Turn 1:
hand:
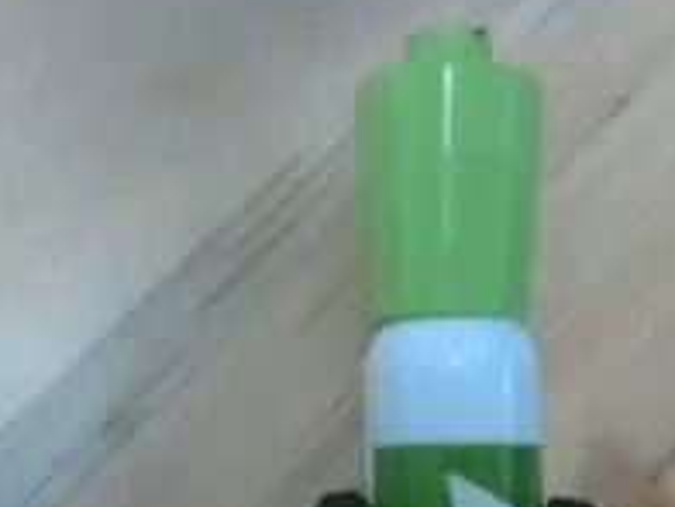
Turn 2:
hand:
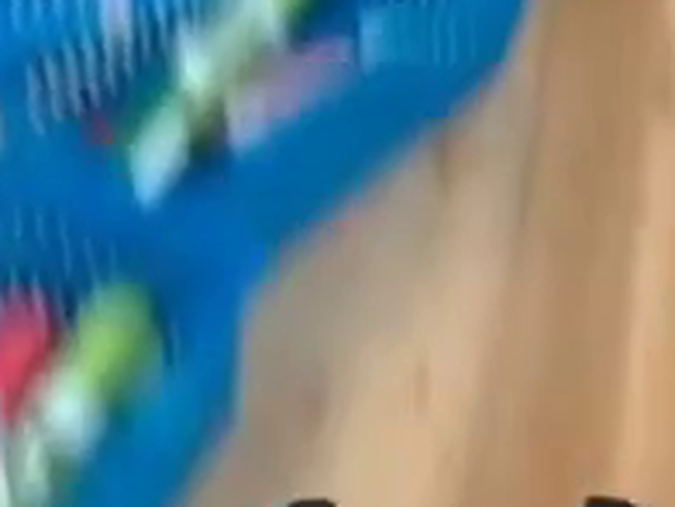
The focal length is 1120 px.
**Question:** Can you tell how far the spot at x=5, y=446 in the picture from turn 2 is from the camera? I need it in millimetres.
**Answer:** 247

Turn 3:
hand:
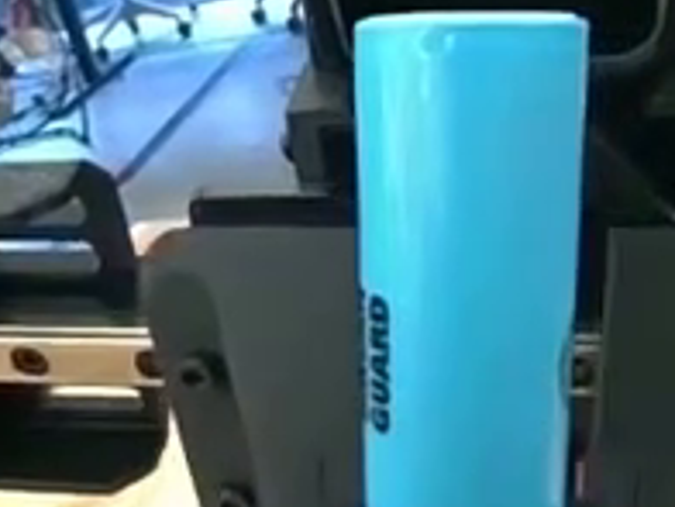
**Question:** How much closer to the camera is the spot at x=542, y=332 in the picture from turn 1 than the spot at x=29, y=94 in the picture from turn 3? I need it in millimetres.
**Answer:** 4328

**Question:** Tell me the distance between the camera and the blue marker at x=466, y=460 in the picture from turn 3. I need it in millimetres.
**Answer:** 86

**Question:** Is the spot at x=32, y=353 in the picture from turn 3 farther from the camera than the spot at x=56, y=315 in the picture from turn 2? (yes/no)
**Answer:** no

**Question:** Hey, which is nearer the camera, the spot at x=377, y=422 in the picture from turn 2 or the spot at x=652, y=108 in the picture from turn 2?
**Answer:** spot at x=377, y=422 in the picture from turn 2

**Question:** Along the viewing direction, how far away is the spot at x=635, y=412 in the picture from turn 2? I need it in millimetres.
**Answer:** 272

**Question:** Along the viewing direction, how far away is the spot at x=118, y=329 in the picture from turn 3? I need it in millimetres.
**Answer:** 166

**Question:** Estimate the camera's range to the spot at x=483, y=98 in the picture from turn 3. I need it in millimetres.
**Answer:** 81

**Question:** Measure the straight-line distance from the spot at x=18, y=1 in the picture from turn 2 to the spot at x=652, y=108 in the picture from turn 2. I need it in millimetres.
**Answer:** 186

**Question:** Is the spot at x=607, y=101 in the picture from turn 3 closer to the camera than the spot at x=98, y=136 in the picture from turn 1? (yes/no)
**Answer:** no

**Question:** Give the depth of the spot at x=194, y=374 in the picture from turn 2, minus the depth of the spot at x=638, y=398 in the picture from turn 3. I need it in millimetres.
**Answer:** 109

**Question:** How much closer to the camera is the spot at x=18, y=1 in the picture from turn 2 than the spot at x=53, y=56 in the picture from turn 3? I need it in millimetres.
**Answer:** 4160

